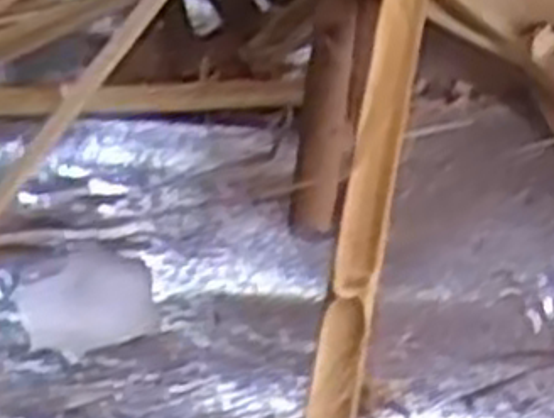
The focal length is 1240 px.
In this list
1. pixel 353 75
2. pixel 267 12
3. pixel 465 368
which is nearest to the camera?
pixel 465 368

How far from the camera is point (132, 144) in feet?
3.367

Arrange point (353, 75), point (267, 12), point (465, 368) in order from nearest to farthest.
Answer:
point (465, 368) → point (353, 75) → point (267, 12)

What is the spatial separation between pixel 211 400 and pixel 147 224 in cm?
17.0

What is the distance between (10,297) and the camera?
92.8 centimetres

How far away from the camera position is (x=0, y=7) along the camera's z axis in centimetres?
110.6

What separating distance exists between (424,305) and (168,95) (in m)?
0.303

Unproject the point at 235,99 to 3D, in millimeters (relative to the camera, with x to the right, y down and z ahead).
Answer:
(-35, -93, 1046)

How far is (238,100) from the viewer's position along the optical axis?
104.5cm

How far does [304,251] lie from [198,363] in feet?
0.406

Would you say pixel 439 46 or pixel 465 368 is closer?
pixel 465 368

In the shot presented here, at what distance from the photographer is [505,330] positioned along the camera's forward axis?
0.872 metres

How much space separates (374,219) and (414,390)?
121 mm

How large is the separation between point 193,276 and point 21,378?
0.461ft

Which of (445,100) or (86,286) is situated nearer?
(86,286)

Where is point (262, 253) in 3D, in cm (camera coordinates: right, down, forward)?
(-1.1, 3.3, 94.4)

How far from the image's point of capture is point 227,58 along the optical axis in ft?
3.532

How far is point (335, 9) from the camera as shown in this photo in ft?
3.205

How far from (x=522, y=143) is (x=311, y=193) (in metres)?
0.192

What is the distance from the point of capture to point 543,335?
0.862 meters

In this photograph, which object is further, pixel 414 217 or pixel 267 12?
pixel 267 12

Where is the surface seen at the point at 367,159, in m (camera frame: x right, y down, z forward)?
(0.065, -0.035, 0.886)

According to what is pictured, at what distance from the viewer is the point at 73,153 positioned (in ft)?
3.348
